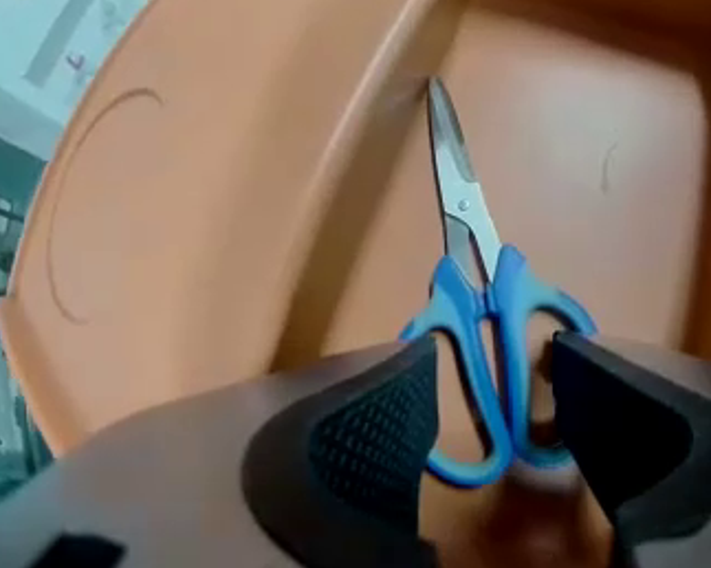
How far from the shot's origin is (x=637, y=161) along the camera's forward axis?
0.087 m

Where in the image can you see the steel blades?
(458, 179)

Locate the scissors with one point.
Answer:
(487, 340)

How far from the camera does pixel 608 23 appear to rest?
0.084 m

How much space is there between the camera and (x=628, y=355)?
0.215ft

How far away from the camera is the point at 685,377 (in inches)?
2.08
